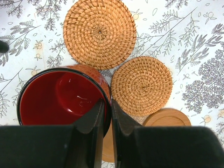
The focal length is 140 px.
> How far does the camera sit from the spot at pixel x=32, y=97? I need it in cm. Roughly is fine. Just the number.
13
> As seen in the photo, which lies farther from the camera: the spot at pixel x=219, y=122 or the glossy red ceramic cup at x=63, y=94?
spot at pixel x=219, y=122
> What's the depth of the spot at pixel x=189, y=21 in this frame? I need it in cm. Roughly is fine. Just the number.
21
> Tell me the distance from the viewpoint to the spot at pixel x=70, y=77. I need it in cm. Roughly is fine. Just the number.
19
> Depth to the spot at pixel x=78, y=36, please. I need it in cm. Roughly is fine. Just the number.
20
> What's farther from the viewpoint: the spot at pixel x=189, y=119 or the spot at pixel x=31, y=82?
spot at pixel x=189, y=119
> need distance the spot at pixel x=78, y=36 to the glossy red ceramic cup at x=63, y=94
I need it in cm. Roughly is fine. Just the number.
9
